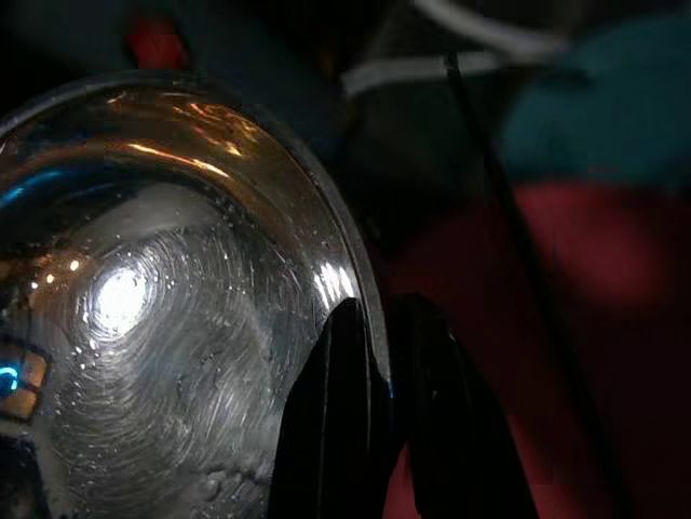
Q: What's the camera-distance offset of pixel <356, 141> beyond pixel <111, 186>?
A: My estimate is 28.7 centimetres.
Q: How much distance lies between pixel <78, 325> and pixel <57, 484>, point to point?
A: It's about 5.0 centimetres.
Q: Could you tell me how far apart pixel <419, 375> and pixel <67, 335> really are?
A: Straight line: 13.2 centimetres.
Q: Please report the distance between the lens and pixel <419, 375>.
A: Roughly 7.8 centimetres from the viewpoint.
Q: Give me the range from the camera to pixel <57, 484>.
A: 13.7 centimetres from the camera.
